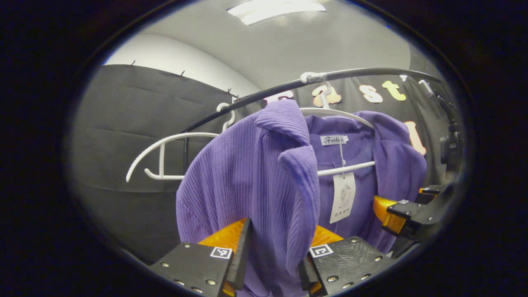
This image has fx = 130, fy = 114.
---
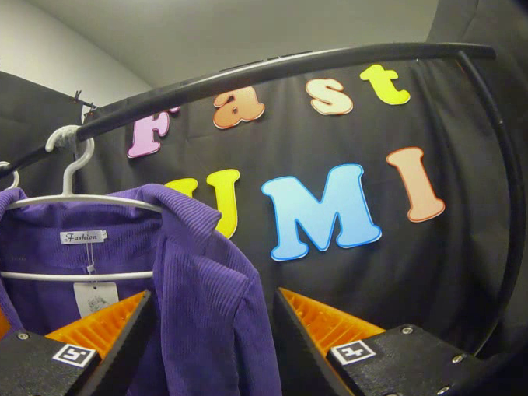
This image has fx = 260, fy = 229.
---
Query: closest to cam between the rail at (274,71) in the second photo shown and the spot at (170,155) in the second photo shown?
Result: the rail at (274,71) in the second photo shown
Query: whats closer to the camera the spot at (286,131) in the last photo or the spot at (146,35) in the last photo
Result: the spot at (286,131) in the last photo
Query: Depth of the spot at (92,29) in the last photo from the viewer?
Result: approx. 136.9 centimeters
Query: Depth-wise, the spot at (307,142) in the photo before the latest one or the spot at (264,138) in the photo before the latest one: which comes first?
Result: the spot at (307,142) in the photo before the latest one
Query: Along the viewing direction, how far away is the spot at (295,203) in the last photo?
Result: approx. 81.6 centimeters
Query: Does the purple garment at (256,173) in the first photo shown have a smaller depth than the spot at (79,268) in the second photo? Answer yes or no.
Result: yes
